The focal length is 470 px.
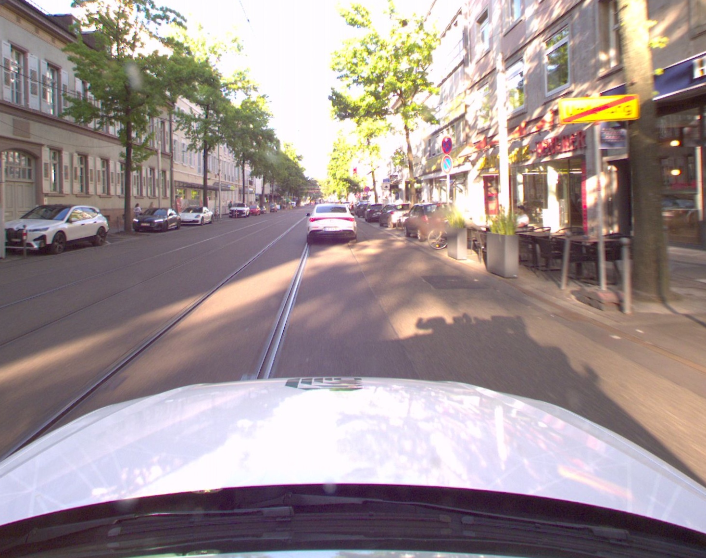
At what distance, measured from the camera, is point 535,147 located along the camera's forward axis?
18.5m

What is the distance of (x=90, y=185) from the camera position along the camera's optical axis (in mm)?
27251

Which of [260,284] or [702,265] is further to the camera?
[702,265]

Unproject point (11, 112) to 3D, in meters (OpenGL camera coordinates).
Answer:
(-16.02, 7.58, -19.70)

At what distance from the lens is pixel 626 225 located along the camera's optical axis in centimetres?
1463

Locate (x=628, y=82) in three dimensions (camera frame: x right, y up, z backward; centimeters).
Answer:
(662, 470, -1119)

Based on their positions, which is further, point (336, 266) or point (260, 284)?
point (336, 266)

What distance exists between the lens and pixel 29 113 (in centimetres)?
2095

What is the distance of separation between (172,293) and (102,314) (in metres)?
1.65

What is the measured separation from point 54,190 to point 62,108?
14.8 ft

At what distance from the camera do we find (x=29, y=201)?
22.1 metres

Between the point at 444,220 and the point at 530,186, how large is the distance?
1286 centimetres

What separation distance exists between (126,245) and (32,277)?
854cm

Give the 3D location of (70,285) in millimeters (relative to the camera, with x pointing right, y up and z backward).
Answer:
(-5378, -137, -8592)

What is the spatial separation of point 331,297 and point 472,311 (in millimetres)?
2135

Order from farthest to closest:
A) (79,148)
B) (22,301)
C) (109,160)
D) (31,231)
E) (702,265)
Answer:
(109,160)
(79,148)
(31,231)
(702,265)
(22,301)

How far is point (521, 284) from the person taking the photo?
867 cm

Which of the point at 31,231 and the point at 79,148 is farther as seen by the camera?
the point at 79,148

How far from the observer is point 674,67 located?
32.1 feet

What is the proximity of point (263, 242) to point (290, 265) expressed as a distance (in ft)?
22.9

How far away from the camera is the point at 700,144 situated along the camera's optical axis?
41.9 feet

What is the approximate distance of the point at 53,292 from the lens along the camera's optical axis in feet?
26.1

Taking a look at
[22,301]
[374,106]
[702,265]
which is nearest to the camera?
[22,301]
